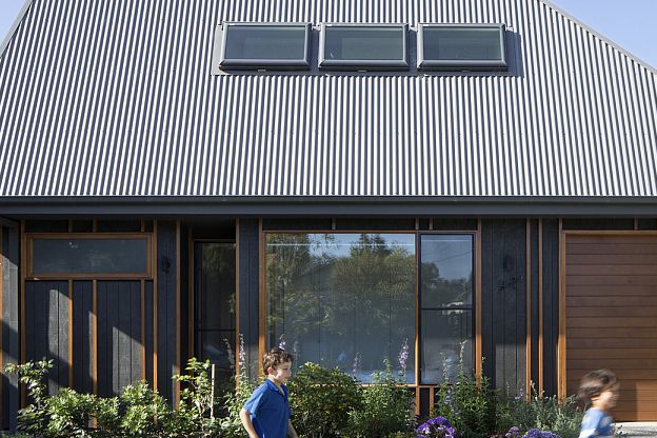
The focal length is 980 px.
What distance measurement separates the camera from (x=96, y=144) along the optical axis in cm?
1313

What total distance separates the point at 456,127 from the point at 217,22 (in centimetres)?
415

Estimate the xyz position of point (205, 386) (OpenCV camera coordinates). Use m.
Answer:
(-1.47, 2.03, 12.04)

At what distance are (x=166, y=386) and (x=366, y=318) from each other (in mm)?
2656

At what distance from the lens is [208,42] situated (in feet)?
48.0

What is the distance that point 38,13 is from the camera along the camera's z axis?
599 inches

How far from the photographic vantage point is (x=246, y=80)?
14054mm

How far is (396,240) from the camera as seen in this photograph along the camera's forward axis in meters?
12.6

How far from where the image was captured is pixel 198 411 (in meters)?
12.1

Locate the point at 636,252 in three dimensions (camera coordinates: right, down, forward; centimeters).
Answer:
(407, 44, 1267)

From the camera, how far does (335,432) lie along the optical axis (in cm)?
1125

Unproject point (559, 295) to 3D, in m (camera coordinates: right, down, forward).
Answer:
(2.96, 0.98, 12.36)

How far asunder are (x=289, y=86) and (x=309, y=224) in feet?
7.71

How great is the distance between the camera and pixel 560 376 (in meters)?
12.2

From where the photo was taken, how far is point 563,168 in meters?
12.5

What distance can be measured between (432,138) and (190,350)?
14.1ft

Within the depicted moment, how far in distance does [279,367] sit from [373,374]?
19.0ft

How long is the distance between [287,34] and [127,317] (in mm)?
4797
